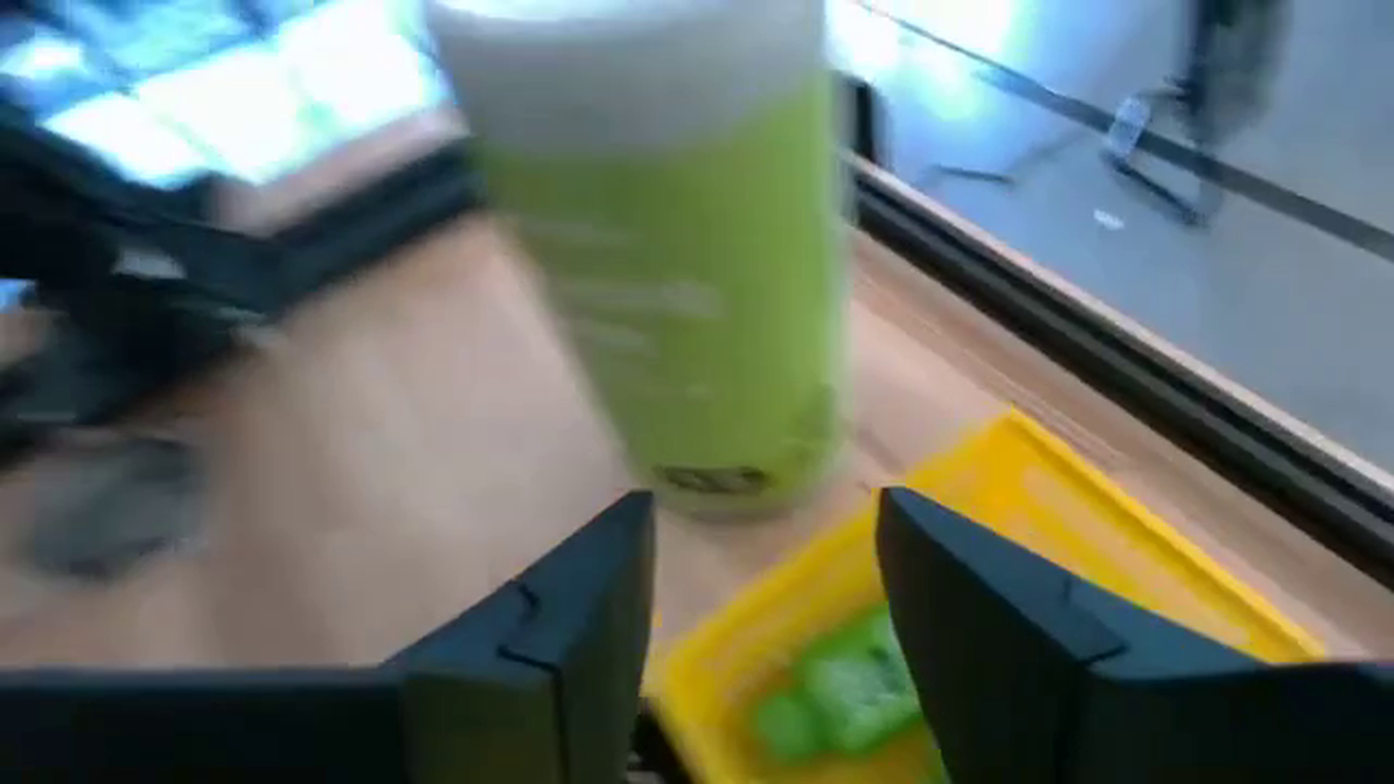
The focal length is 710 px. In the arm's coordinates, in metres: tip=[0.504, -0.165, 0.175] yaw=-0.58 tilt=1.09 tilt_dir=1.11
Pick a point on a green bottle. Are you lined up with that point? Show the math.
Green bottle: pixel (839, 695)
Spot straight below the gripper: (840, 731)
Offset right in the picture: about 0.001 m
Offset up in the picture: about 0.009 m
Picture right, in the arm's axes = (cos(yaw), sin(yaw)) = (cos(-0.58), sin(-0.58)) = (0.836, -0.548)
Picture up, in the arm's axes = (-sin(yaw), cos(yaw)) = (0.548, 0.836)
Move = offset right * picture right + offset up * picture up = 0.001 * (0.836, -0.548) + 0.009 * (0.548, 0.836) = (0.006, 0.007) m
New position = tip + move = (0.504, -0.165) + (0.006, 0.007) = (0.510, -0.158) m
Length of the move = sqrt(0.006^2 + 0.007^2) = 0.009 m
Lined up (within 0.02 m)? 0.009 < 0.02, so yes
